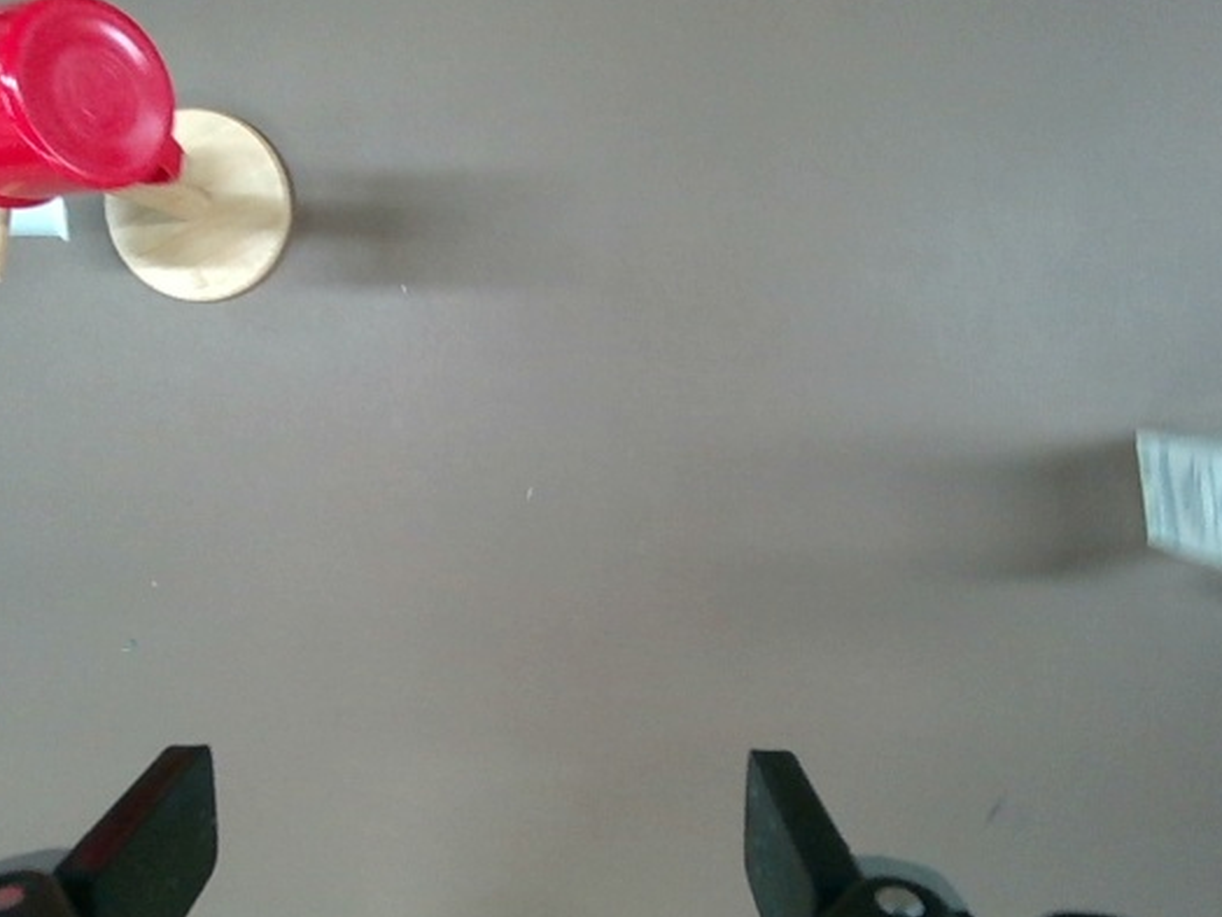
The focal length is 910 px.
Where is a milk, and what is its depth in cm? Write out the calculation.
Position in the image: (1211, 500)
Opposite edges: (1205, 439), (1205, 565)
Size in pixels = 565 - 439 = 126 px
Real size: about 7.6 cm
Distance = focal length * real size / size in pixels = 910 * 7.6 / 126 = 54.9 cm
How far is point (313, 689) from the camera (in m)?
0.644
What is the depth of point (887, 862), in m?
0.636
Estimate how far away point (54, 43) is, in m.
0.302
